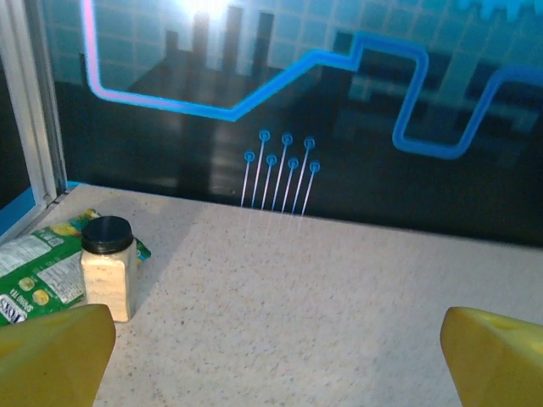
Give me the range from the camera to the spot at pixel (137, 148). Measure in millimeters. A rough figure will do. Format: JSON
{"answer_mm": 539}

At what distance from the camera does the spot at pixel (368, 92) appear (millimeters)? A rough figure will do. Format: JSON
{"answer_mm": 498}

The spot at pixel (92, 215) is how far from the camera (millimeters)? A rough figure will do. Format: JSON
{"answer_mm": 447}

